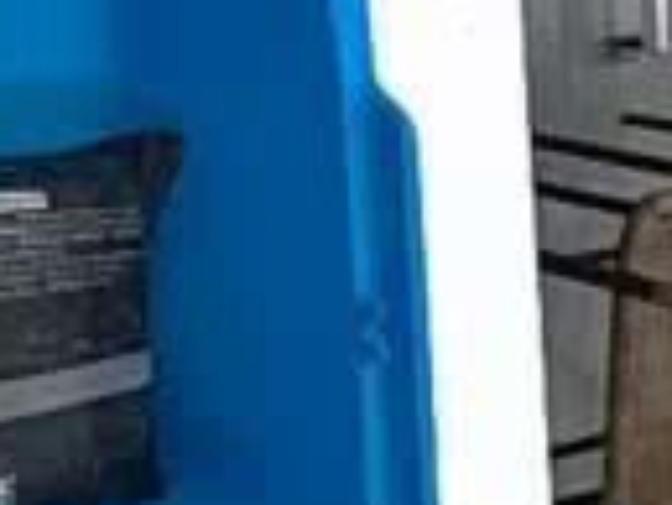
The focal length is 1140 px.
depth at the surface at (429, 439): 0.26 metres
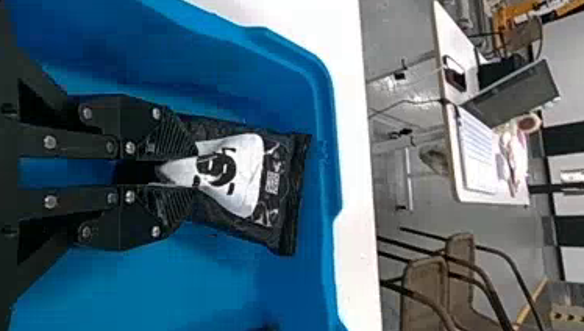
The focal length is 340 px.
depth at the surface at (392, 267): 2.05 metres
